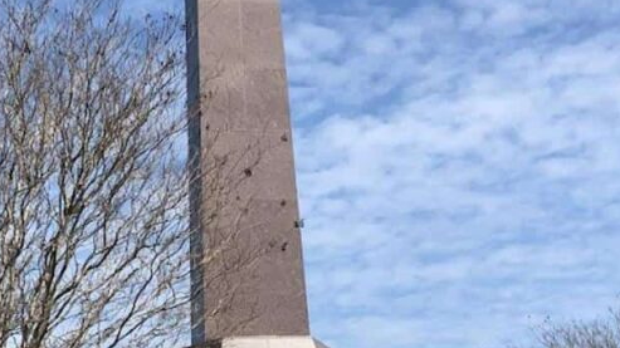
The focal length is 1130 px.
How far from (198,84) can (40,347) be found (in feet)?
24.4

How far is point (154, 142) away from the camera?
12435 millimetres

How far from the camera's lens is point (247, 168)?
16910 mm

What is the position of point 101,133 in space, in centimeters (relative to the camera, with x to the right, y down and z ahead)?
(-220, -42, 1189)

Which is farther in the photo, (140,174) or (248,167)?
(248,167)

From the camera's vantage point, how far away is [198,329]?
51.7ft

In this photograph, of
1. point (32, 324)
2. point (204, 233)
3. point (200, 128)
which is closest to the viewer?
point (32, 324)

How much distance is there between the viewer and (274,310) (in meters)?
17.1

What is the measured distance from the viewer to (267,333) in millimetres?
16897

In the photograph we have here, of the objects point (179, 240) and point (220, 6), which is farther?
point (220, 6)

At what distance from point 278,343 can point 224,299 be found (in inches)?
93.8

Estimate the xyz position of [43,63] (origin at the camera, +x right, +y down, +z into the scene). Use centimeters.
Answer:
(-281, -116, 1190)

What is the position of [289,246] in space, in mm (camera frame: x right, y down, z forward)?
(-315, 1135, 17541)

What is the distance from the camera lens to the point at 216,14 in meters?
18.8

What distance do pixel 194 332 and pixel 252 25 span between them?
223 inches

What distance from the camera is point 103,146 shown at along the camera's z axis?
11750 millimetres

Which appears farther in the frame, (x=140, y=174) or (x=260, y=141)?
(x=260, y=141)

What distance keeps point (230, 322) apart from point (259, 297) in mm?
931

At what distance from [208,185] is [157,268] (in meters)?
1.65

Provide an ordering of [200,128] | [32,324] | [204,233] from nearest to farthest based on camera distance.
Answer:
[32,324] → [204,233] → [200,128]

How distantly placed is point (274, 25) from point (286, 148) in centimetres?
223

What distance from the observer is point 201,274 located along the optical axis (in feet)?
43.9

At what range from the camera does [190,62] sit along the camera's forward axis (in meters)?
18.5
